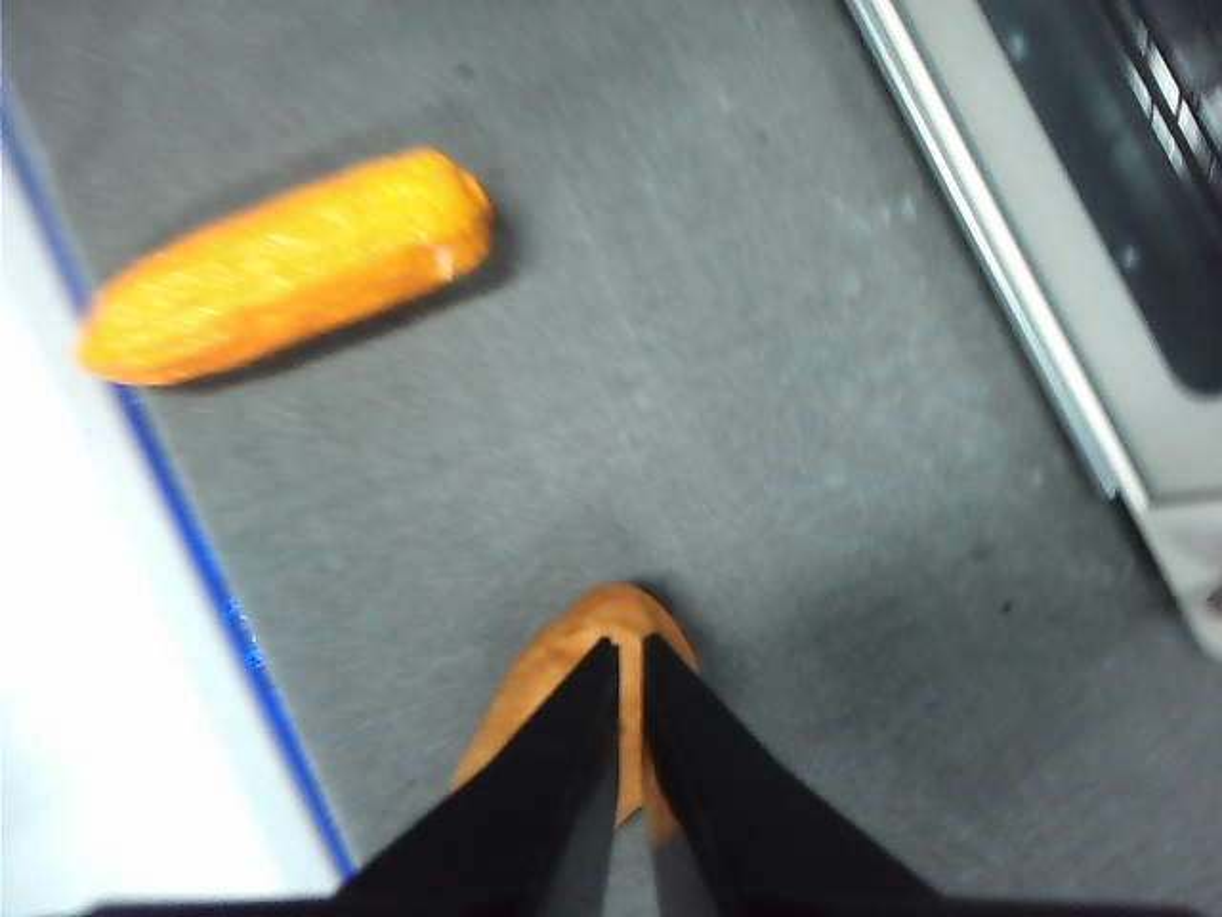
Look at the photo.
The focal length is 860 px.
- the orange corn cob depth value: 271 millimeters
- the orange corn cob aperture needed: 44 millimeters
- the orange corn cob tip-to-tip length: 139 millimeters
